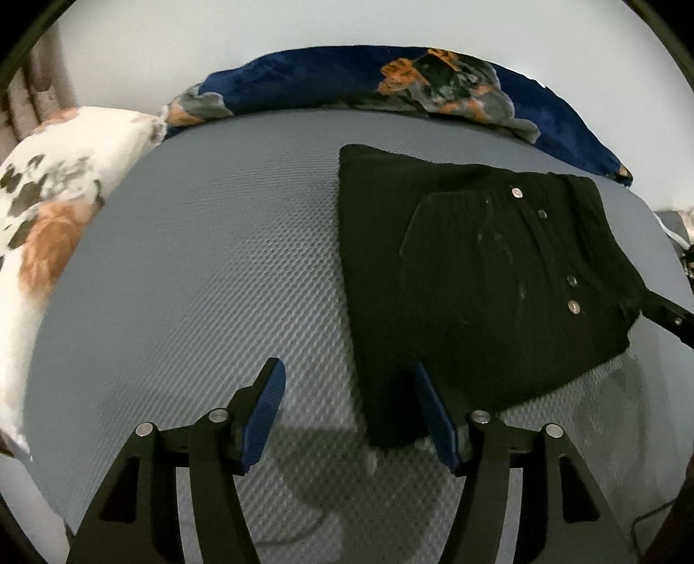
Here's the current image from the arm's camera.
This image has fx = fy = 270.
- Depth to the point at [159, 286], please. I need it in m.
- 0.190 metres.
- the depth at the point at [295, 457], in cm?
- 13.2 centimetres.
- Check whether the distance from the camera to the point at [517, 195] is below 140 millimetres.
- No.
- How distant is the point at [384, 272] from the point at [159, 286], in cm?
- 18.8 centimetres.
